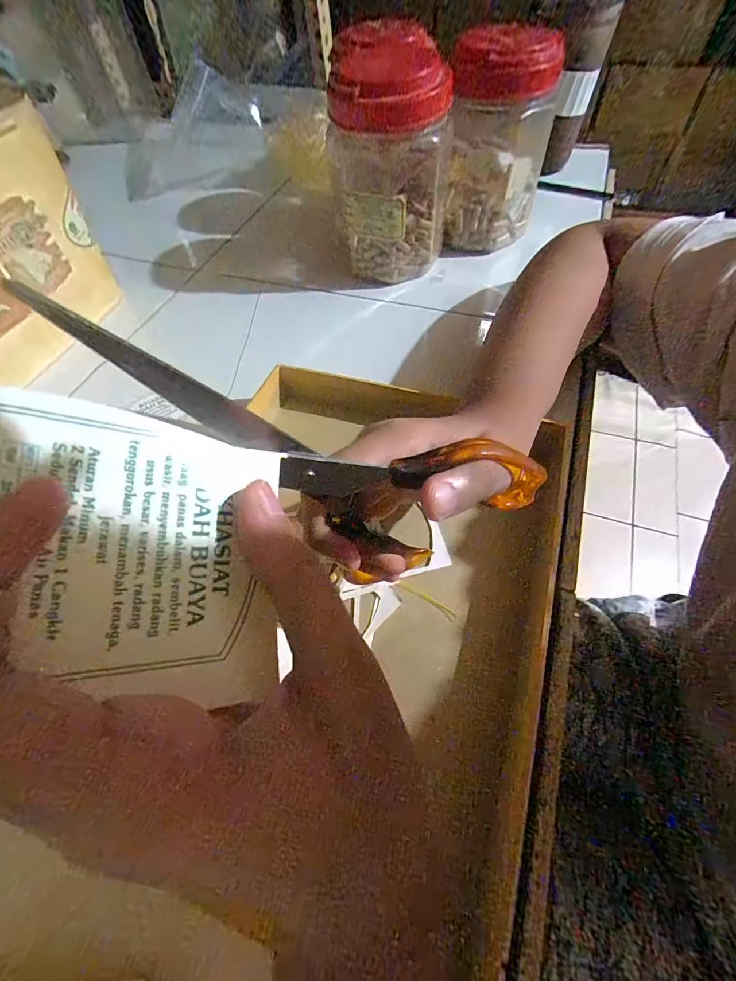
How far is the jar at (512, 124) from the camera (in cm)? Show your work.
Endpoints: (512, 23), (483, 255)
Actual size ≈ 21.3 cm
Apparent size = √((512 − 483)² + (255 − 23)²) = 234 px
Focal length ≈ 410 px
Distance from the camera = focal length × actual size / apparent size = 410 × 21.3 / 234 = 37.3 cm
